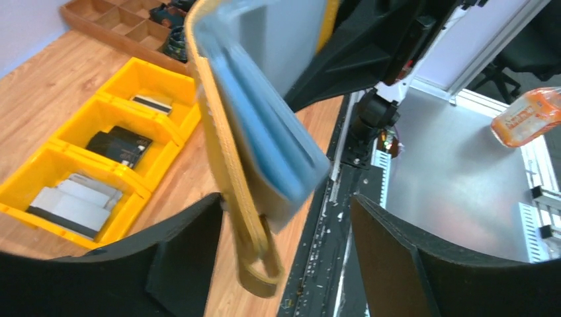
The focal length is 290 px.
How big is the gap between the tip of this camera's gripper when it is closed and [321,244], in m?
0.425

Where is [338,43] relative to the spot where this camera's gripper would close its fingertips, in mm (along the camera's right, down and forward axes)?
(30, -84, 8)

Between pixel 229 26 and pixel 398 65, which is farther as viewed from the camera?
pixel 398 65

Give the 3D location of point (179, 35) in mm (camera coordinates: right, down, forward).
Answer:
(-248, -294, 663)

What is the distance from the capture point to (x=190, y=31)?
0.089 m

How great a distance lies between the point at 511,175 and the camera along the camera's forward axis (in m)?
0.736

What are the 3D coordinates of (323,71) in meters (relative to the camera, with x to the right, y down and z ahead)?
(0.022, -0.052, 0.166)

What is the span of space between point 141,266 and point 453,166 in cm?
79.1

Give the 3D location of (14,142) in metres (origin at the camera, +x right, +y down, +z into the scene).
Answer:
(-0.510, -0.036, 0.530)

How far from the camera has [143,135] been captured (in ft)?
1.889

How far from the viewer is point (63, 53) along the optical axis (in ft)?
2.174

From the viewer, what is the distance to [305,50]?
15.1 centimetres

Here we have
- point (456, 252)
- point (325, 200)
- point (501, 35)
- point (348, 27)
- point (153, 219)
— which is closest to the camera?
point (456, 252)

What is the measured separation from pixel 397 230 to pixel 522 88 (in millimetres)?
3019

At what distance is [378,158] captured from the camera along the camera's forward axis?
2.233 feet

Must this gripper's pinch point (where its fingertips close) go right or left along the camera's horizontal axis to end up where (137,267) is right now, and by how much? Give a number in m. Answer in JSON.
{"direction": "left", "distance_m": 0.032}

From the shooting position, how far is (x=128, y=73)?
0.586m

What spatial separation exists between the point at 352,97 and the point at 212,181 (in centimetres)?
43.9

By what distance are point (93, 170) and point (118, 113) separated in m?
0.126

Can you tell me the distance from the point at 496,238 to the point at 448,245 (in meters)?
0.700

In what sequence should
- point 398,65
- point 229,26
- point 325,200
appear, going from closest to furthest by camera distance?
1. point 229,26
2. point 398,65
3. point 325,200

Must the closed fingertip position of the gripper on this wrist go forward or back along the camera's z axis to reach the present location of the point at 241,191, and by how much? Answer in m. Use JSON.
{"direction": "back", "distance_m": 0.058}

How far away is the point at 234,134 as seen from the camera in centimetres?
9.2

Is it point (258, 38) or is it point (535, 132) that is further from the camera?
point (535, 132)

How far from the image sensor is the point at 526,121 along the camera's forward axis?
0.715 metres

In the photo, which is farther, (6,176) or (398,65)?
(6,176)

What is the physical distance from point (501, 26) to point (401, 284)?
87.3 cm
